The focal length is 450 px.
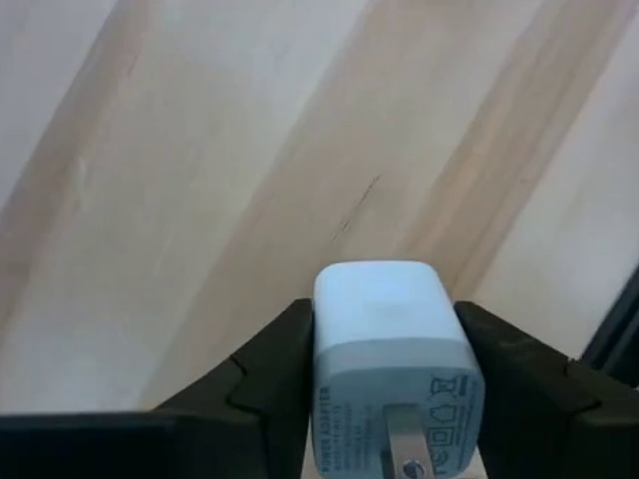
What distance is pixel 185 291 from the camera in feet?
0.379

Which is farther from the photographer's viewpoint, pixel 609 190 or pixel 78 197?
pixel 609 190

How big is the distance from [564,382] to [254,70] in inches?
3.55

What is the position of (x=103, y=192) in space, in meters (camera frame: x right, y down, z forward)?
(-0.048, -0.011, 0.104)

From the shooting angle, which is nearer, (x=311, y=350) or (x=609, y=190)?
(x=311, y=350)

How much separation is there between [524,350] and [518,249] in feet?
0.247

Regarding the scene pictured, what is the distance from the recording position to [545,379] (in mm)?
66

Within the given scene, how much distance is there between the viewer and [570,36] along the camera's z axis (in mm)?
129

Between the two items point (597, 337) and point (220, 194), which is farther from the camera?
point (597, 337)

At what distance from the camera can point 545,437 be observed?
0.218 feet

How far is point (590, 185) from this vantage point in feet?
0.479

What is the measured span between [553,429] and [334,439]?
1.42 inches

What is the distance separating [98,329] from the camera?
0.111m

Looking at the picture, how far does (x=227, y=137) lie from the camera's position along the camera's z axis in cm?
10.9

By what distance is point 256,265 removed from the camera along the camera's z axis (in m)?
0.119

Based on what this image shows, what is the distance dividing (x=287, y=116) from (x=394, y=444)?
77mm

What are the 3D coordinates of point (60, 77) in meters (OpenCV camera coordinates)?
(-0.053, -0.034, 0.096)

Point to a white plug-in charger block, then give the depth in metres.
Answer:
[384, 341], 0.079 metres
